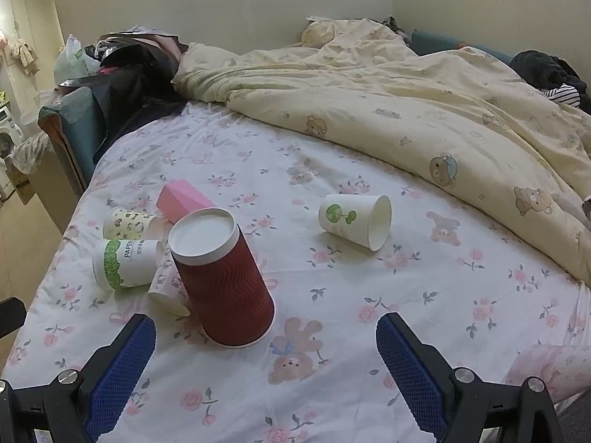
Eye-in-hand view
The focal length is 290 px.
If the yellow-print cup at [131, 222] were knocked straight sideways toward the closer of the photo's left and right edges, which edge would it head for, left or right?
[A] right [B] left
B
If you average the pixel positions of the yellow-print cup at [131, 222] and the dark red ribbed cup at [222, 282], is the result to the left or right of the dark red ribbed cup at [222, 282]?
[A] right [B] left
B
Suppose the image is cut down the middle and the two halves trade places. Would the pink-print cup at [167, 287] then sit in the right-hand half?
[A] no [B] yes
B
